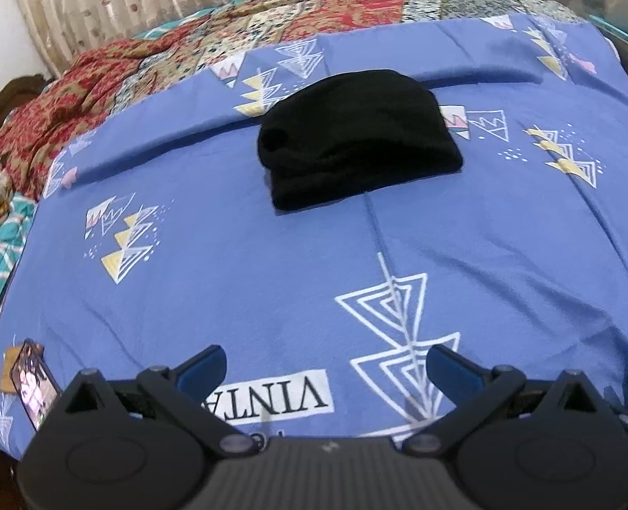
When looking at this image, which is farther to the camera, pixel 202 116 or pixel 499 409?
pixel 202 116

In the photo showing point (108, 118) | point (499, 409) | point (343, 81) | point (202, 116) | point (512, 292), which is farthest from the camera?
point (108, 118)

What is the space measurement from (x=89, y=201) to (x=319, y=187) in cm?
48.7

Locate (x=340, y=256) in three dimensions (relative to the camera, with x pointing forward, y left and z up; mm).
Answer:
(293, -24, -1)

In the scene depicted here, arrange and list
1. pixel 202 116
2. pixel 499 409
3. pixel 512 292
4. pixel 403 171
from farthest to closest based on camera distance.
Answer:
pixel 202 116 > pixel 403 171 > pixel 512 292 > pixel 499 409

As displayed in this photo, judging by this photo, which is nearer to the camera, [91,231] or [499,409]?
[499,409]

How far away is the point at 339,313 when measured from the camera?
256 mm

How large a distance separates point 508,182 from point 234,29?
0.699 metres

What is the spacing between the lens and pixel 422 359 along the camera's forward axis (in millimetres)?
210

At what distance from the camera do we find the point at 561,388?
0.067 meters

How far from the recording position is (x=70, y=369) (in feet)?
0.885

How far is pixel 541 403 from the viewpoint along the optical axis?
0.205ft

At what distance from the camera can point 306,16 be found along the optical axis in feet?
1.748

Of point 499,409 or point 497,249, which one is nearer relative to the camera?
point 499,409

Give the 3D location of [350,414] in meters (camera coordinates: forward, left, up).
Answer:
(0.202, -0.024, -0.111)

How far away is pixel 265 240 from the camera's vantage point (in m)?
0.327

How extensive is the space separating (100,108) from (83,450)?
92.1cm

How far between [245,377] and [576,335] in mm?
269

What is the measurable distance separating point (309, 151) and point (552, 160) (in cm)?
29.7

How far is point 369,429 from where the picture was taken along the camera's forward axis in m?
0.192

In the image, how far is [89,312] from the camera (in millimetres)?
313

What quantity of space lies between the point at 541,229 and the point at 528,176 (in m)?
0.083

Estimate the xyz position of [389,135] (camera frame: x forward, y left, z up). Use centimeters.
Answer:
(29.5, -7.4, 12.0)
